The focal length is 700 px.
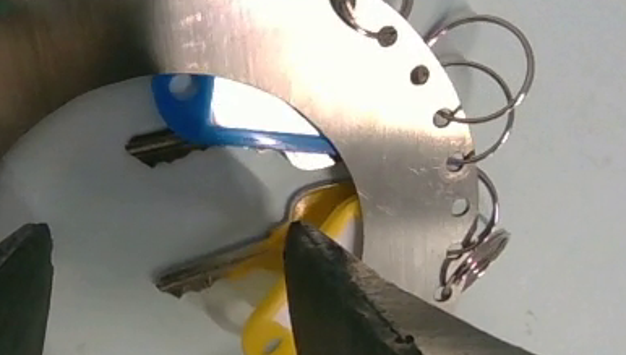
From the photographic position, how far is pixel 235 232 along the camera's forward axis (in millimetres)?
163

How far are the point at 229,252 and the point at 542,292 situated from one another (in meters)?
0.091

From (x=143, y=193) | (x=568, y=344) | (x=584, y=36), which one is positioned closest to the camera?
(x=143, y=193)

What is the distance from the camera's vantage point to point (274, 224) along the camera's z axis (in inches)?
6.53

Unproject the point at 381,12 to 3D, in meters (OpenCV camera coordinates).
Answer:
(0.013, -0.033, 0.143)

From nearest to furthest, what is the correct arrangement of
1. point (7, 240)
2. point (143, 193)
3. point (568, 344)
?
point (7, 240) < point (143, 193) < point (568, 344)

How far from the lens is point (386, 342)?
88 mm

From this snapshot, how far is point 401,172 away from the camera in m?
0.162

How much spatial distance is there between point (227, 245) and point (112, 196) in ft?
0.100

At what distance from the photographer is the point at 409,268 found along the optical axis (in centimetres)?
17.2

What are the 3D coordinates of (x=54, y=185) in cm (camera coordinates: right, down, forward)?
(-5.5, 0.2, 14.3)

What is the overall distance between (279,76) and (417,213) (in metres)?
0.049

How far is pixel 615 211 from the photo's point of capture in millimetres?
201

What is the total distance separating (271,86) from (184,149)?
0.023 metres

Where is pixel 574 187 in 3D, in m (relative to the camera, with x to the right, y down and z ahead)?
(0.064, 0.002, 0.193)

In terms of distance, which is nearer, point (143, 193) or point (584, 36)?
point (143, 193)

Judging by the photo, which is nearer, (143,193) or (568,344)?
(143,193)

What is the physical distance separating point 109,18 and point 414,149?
7.2 cm

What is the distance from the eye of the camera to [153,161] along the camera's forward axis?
146 mm

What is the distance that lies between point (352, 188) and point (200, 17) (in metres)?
0.054

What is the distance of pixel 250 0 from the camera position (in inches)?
5.29

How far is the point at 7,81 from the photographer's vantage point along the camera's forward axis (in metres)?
0.126
